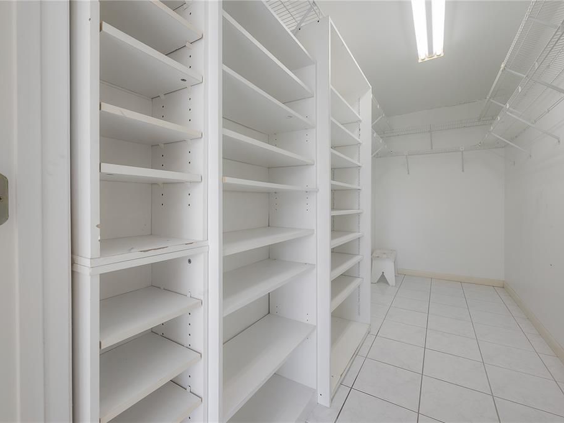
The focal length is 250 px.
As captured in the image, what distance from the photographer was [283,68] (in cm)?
124

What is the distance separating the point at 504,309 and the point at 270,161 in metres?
3.20

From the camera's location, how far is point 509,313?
270 centimetres

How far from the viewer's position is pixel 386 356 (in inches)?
77.8

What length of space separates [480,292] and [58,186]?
14.2 ft

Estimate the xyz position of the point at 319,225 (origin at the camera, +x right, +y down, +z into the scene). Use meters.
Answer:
(0.23, 0.08, 1.53)

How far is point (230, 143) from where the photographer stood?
3.56 ft

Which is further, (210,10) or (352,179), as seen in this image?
(352,179)

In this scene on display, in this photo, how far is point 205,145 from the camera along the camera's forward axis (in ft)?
2.79

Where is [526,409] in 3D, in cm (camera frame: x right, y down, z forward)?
(141, 114, 144)

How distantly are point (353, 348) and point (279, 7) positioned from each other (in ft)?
7.86

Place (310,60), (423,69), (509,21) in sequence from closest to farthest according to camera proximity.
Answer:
(310,60) → (509,21) → (423,69)

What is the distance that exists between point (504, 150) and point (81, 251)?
15.5 ft

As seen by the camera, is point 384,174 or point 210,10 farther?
point 384,174

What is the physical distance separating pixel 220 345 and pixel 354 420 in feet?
3.53

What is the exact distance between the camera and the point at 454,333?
231cm

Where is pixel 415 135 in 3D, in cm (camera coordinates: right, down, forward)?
(215, -123, 407)

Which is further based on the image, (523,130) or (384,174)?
(384,174)

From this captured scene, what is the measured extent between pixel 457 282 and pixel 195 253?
427 centimetres

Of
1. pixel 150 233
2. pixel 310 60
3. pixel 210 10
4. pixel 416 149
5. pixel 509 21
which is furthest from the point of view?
pixel 416 149

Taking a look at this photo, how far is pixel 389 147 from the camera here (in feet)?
13.4

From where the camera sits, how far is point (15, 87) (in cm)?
56

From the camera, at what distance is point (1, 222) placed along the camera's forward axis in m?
0.54
